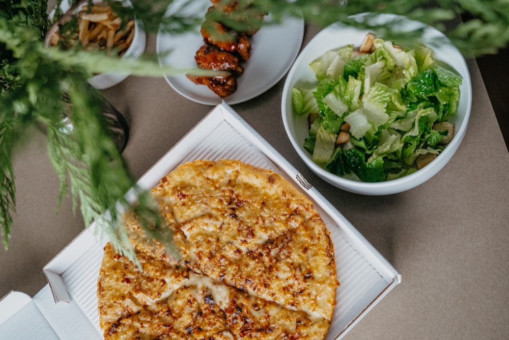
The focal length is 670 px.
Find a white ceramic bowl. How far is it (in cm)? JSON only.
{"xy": [356, 38], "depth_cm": 95.9}
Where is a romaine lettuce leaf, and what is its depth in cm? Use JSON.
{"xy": [331, 63], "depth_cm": 94.8}
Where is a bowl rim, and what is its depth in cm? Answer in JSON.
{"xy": [397, 182], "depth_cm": 86.0}
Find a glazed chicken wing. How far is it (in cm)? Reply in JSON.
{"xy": [217, 83], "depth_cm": 99.5}
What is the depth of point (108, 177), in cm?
66.2
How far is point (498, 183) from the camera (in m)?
0.948
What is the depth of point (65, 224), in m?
1.053
